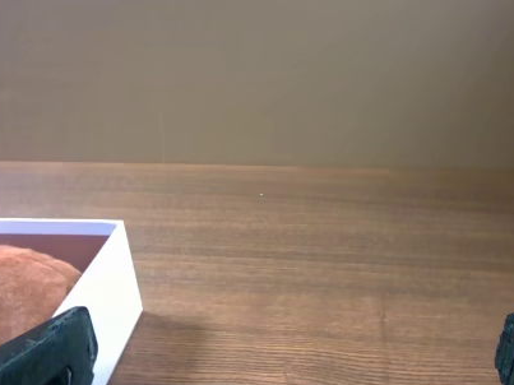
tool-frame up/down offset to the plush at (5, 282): 10.1cm down
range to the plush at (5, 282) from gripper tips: 26.0cm
